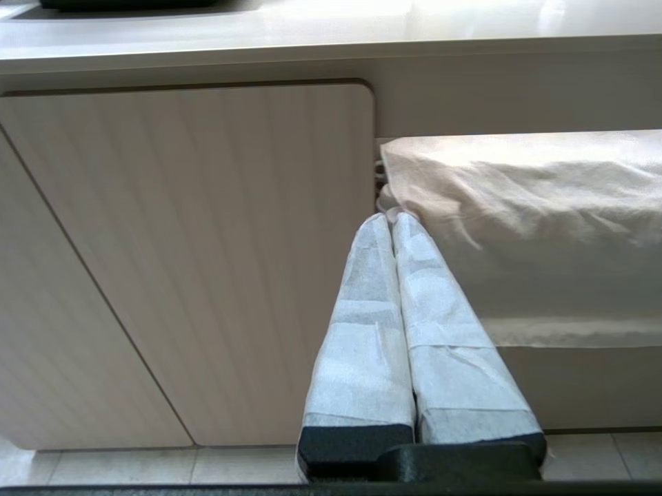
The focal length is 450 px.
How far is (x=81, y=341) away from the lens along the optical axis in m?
0.792

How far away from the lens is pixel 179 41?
1.576 feet

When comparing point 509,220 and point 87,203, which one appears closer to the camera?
point 87,203

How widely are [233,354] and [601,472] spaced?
0.847 meters

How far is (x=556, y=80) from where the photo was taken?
47.0 cm

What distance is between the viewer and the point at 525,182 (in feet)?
2.551

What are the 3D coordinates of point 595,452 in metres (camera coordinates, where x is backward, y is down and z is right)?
(-1.002, 0.475, 0.614)

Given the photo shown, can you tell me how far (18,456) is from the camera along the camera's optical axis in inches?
44.29

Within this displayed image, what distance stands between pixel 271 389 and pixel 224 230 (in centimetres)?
40.7

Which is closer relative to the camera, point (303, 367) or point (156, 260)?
point (156, 260)

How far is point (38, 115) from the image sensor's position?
0.502m

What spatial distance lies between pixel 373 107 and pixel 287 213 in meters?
0.179

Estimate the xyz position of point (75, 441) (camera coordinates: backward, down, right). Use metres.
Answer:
(-1.080, 0.458, -0.600)

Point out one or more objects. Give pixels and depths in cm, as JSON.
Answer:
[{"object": "cupboard door", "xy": [186, 262], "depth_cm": 65.0}]

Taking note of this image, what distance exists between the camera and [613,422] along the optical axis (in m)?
0.993

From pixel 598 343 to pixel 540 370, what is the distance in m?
0.126

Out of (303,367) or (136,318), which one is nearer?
(136,318)

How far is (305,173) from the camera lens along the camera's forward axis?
54.3cm
